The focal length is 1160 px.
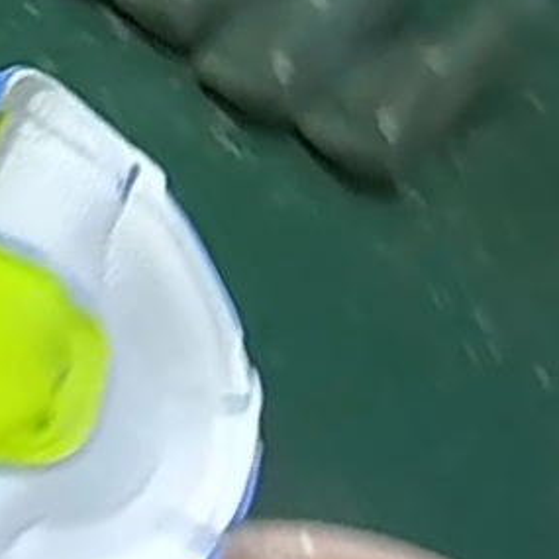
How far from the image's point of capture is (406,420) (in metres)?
0.703

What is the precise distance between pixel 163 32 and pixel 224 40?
0.157ft

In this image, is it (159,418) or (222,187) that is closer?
(159,418)

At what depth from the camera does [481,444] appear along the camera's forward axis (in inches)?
27.66

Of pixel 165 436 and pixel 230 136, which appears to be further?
pixel 230 136

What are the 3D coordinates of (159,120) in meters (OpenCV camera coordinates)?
(-0.081, -0.107, 0.783)

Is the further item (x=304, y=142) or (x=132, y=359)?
(x=304, y=142)

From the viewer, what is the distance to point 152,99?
79.9 centimetres

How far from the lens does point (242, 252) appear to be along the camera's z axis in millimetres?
728

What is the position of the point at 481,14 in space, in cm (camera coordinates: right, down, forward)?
(13.5, -17.9, 82.0)

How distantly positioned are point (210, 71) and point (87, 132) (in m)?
0.437

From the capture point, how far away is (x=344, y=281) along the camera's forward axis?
0.725 metres

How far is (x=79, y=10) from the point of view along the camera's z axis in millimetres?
849

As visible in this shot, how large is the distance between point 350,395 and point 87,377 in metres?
0.353

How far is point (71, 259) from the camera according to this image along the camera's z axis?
0.374 meters

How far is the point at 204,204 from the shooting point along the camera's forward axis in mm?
742

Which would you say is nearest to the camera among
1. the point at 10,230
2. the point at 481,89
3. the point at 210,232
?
the point at 10,230

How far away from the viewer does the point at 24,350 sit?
1.161 ft

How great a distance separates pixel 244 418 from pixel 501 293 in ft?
1.212

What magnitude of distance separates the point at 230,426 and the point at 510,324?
364mm

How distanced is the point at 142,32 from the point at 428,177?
0.234m

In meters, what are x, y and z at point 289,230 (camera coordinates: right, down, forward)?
(0.006, -0.031, 0.745)

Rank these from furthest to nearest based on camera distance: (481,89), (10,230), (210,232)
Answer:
(481,89), (210,232), (10,230)
